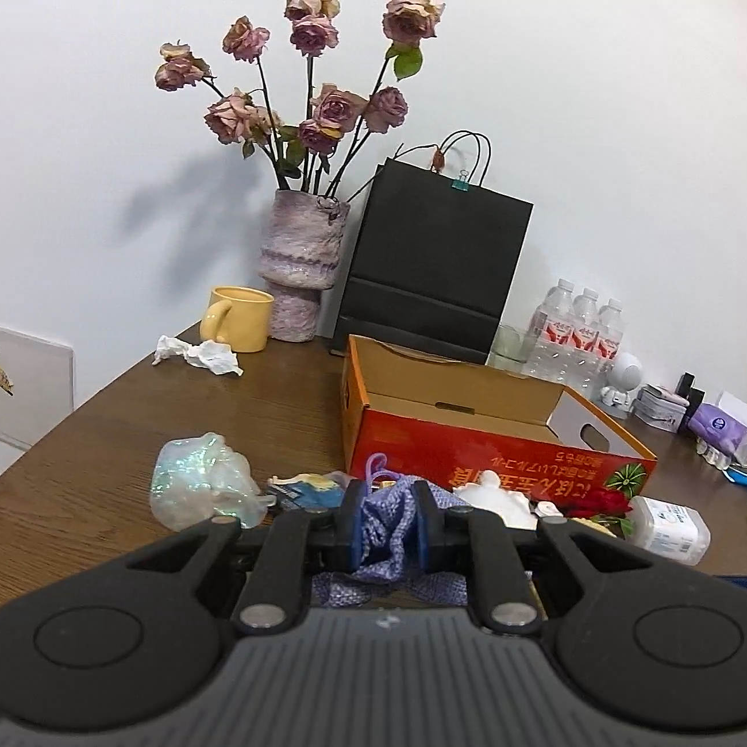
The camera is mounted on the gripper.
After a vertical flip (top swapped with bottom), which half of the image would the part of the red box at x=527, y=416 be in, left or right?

right

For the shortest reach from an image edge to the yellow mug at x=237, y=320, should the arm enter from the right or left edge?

left

